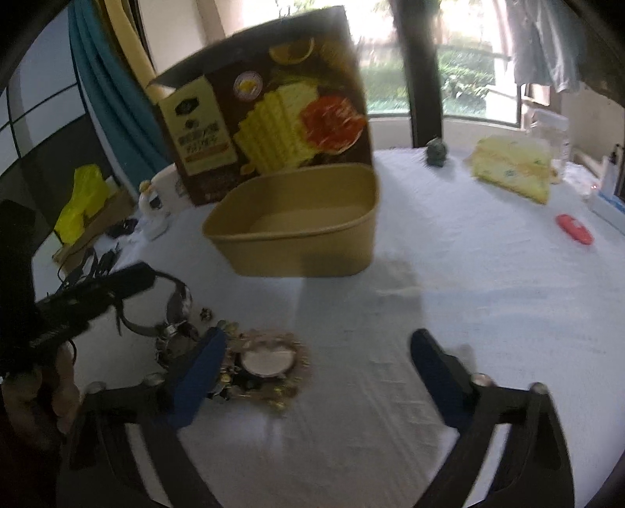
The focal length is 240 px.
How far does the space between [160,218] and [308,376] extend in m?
0.387

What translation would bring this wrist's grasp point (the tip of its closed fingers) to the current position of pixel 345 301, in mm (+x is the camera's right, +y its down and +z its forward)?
(21, -6, 52)

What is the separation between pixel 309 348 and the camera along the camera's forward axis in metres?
0.158

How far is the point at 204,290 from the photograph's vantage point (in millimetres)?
226

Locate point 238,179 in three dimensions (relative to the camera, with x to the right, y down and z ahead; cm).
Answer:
(-12.3, -13.1, 35.3)

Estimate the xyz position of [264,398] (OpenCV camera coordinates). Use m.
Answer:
(-0.034, 0.088, 0.134)

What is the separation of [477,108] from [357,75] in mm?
2022

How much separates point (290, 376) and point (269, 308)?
0.065m

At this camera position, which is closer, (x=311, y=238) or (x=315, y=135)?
(x=311, y=238)

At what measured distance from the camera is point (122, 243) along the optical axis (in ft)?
1.266

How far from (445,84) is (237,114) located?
1.956 meters

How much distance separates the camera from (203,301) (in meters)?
0.215

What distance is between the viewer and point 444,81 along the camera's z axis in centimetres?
128.9

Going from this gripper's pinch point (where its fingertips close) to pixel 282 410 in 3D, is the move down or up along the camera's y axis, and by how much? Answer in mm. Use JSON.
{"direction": "down", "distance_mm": 56}

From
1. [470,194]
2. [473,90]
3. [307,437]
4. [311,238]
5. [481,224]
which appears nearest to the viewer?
[307,437]

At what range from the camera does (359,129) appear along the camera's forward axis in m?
0.273

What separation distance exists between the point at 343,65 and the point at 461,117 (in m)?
1.951

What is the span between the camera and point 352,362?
142 millimetres

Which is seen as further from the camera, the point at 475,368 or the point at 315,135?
the point at 315,135

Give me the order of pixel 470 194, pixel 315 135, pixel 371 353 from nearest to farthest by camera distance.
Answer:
pixel 371 353 → pixel 470 194 → pixel 315 135

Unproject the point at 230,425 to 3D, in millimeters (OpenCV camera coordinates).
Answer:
(-56, 107, 122)

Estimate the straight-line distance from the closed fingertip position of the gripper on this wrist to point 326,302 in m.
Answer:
0.056

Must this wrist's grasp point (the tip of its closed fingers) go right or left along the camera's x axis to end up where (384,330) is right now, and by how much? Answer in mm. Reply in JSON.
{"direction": "right", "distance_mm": 45}

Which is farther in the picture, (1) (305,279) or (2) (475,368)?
(1) (305,279)

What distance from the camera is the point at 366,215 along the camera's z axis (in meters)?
0.166

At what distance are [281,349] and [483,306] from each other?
15.0 centimetres

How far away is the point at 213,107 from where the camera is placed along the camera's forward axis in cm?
26.8
